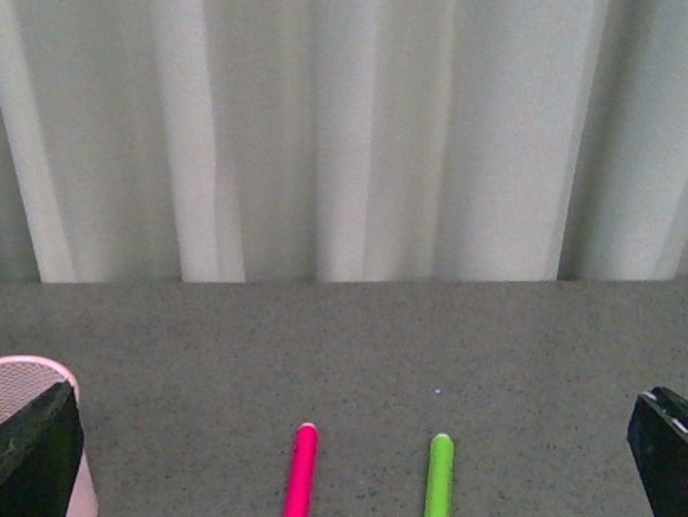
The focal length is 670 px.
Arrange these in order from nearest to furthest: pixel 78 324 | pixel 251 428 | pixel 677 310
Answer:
pixel 251 428 < pixel 78 324 < pixel 677 310

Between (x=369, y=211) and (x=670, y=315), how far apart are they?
0.950 feet

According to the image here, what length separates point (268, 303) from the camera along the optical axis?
2.080 ft

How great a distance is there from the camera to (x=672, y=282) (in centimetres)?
68.2

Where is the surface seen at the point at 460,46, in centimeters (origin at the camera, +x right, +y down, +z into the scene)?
(10.2, -18.8, 60.2)

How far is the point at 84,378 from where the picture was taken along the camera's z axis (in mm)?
532

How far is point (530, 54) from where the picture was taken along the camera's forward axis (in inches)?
22.62

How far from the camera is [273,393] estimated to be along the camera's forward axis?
526mm

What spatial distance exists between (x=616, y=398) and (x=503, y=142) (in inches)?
9.39

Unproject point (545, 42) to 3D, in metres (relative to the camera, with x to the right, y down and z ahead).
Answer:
(0.166, -0.178, 0.566)

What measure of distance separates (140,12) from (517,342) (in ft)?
1.437

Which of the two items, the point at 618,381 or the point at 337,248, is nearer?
the point at 618,381

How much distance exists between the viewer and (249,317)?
0.614m

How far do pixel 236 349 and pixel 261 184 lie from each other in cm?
17.0

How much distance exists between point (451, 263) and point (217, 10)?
0.349 m

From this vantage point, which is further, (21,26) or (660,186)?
(660,186)

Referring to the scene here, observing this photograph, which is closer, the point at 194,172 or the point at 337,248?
the point at 194,172

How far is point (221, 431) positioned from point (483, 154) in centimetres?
34.5

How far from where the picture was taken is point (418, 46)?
59.0 cm

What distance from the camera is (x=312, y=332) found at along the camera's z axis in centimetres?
59.6

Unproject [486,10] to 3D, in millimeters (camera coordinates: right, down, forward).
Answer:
(119, -208, 573)

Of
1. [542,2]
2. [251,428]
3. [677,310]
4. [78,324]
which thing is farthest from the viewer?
[677,310]

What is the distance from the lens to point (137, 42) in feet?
1.940
